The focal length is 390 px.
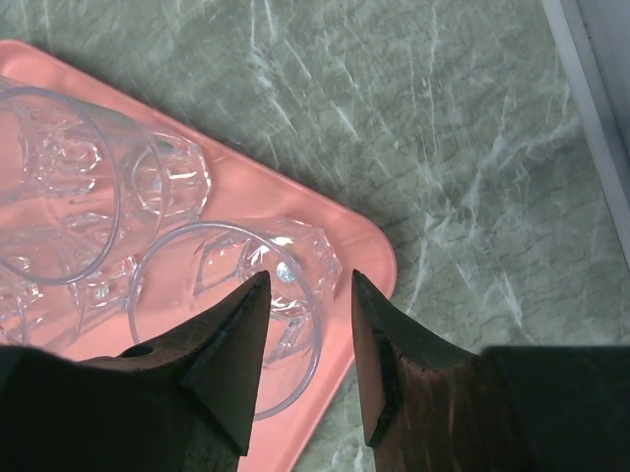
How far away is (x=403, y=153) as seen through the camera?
0.214 m

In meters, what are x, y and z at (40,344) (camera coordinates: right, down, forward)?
(-0.215, 0.085, 0.292)

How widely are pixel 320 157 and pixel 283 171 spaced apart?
0.024m

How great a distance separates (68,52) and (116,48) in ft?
0.121

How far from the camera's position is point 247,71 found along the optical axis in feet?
0.743

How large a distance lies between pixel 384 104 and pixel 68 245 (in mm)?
234

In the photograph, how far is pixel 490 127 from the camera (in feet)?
0.663

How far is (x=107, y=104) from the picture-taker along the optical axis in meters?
0.247

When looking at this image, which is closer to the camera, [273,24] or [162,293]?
[273,24]

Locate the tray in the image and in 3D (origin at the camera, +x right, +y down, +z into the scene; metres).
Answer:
[364, 241], at (0.024, 0.004, 0.223)

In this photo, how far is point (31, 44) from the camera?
0.839ft

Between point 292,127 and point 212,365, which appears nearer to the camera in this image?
point 212,365

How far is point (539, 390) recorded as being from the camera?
0.102 ft

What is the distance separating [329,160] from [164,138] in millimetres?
105

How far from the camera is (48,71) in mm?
251

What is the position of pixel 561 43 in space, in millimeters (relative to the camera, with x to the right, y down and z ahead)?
(119, -95, 190)

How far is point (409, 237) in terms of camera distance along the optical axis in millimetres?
221
